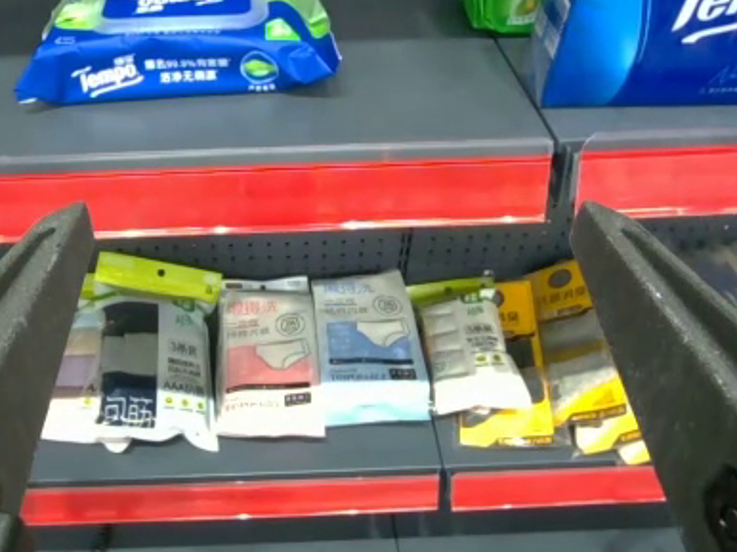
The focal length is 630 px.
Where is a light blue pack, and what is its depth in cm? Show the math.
Pixel: (170, 37)
Edge pixels: (41, 45), (329, 26)
Span in pixels = sqrt((329 - 41)^2 + (45 - 26)^2) = 289 px
Real span ≈ 18.1 cm
Depth = focal length * real span / span in pixels = 630 * 18.1 / 289 = 39.5 cm
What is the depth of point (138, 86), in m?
0.402
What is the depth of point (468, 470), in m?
0.667
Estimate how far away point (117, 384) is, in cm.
68.6
